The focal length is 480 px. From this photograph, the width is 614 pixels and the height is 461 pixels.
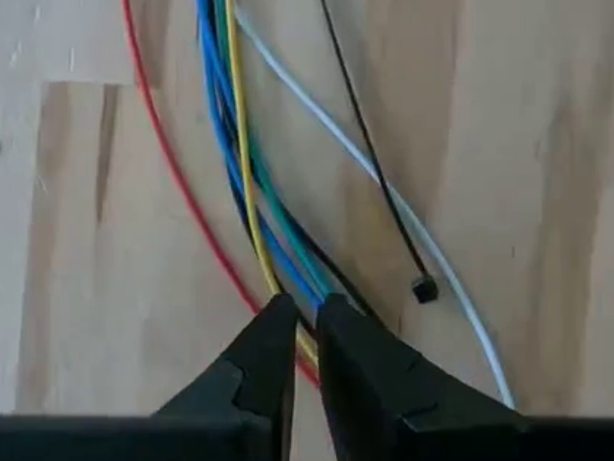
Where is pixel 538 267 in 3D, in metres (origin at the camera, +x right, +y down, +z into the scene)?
(0.065, 0.010, 0.142)

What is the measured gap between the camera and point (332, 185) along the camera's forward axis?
0.145 meters

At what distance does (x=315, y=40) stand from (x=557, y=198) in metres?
0.084

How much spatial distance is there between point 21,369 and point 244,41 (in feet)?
0.431

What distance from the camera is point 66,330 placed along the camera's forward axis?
0.150 m

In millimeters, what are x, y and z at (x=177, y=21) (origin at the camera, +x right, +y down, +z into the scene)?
(-41, -66, 146)

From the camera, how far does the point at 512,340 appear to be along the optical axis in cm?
14.2

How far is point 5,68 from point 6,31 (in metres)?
0.012

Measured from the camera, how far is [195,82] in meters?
0.146

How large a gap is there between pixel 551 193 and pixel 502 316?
3.8 cm

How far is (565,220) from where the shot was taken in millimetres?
141

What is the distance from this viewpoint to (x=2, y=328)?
0.497ft

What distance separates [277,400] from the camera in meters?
0.060

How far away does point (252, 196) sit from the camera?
0.142 m

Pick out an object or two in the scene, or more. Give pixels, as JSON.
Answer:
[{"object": "thin black zip tie", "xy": [421, 289]}]
